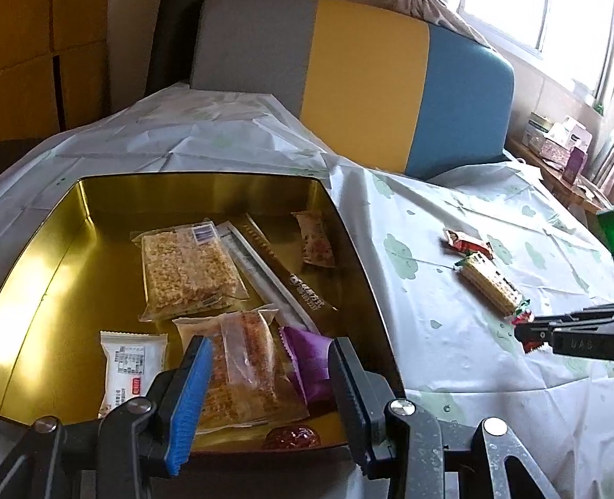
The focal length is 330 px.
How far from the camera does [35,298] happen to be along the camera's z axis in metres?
0.206

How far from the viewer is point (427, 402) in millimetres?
218

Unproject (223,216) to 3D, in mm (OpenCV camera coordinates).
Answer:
(-91, -37, 348)

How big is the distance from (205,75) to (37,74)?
22.97 inches

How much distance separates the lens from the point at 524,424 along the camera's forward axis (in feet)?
0.693

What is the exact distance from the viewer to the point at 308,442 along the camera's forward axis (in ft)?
0.529

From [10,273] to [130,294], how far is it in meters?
0.109

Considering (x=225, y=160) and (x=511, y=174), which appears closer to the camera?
(x=225, y=160)

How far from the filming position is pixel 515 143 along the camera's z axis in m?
1.149

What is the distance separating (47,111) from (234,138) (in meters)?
0.821

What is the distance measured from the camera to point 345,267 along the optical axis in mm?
277

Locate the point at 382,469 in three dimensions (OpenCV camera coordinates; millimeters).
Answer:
(20, 52, 63)

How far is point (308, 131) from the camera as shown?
935mm

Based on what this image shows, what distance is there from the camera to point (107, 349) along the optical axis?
18.7cm

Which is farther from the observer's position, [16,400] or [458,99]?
[458,99]

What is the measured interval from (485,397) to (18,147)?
86.4 centimetres

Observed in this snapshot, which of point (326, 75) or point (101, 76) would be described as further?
point (101, 76)

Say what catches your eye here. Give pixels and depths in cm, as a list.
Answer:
- gold tin (23, 290): 18.8 cm
